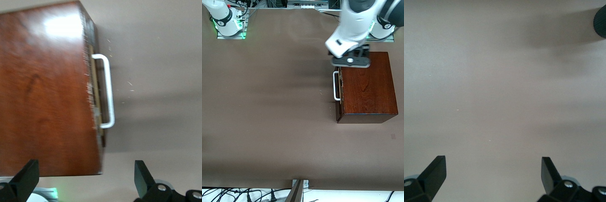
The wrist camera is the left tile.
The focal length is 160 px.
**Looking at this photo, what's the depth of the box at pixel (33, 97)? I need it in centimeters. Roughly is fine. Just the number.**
32

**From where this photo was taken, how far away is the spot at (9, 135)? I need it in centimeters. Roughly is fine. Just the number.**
34

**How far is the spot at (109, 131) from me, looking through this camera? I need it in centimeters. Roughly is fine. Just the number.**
55

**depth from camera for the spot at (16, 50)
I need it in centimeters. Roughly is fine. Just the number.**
30

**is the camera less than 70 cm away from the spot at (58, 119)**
yep

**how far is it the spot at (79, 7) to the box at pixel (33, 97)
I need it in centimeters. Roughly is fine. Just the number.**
19

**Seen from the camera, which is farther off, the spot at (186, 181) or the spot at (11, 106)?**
spot at (186, 181)

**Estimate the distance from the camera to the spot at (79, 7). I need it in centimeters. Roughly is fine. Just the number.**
27

